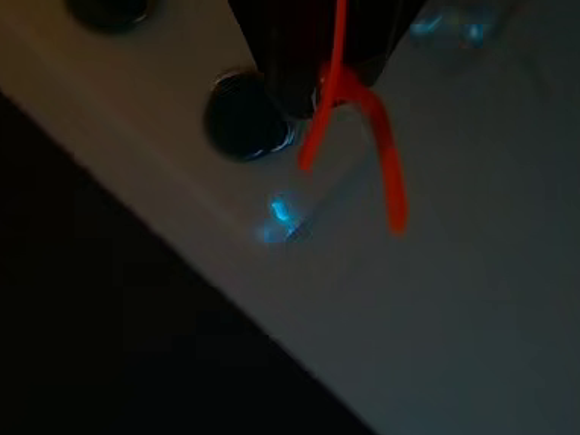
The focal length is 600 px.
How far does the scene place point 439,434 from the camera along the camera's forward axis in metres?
0.165

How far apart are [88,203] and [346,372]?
3.26 inches

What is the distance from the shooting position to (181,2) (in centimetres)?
14.1

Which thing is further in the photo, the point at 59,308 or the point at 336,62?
the point at 59,308

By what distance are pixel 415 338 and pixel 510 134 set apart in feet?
0.187

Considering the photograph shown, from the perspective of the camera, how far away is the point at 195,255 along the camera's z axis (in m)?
0.161

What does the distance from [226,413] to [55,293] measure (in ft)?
0.193

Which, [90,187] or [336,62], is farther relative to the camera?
[90,187]

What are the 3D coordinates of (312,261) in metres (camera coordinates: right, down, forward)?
(0.006, 0.011, 0.157)

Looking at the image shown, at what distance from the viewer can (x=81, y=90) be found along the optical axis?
15.1cm

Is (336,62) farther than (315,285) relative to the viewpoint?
No

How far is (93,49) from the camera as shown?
147mm

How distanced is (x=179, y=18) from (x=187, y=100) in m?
0.020

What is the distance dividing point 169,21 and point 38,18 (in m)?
0.035

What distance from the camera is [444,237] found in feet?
0.489

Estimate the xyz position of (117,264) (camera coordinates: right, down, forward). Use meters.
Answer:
(-0.047, 0.013, 0.164)

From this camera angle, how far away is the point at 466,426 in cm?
16.3

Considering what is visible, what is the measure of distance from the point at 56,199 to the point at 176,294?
0.137 feet

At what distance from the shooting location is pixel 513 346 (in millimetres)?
154

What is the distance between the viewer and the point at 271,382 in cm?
16.8

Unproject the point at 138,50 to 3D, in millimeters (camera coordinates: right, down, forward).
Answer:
(-37, -41, 146)
